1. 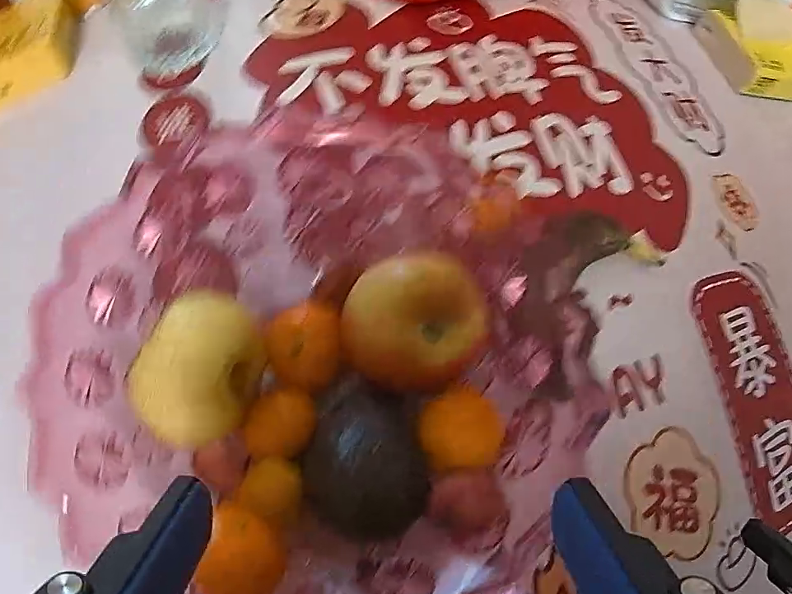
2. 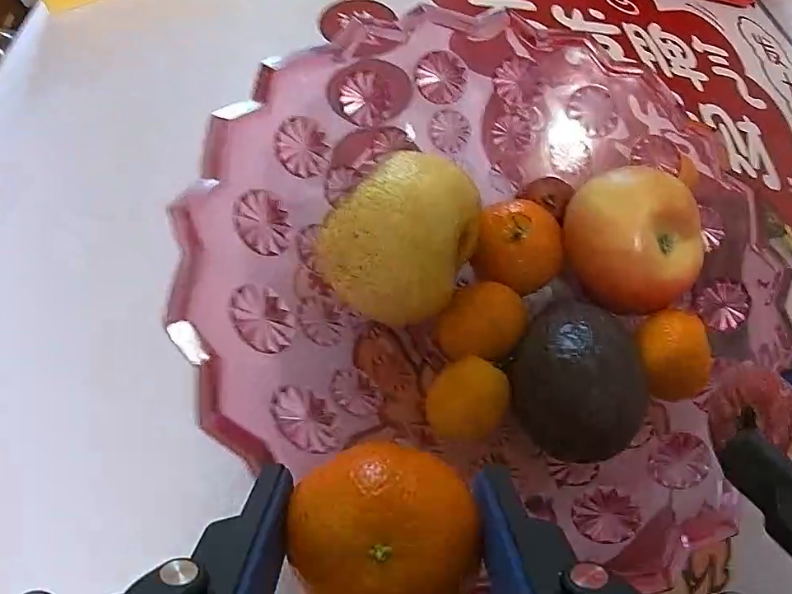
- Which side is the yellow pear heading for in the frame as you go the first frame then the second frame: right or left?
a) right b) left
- a) right
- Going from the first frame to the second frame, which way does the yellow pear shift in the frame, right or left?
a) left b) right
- b) right
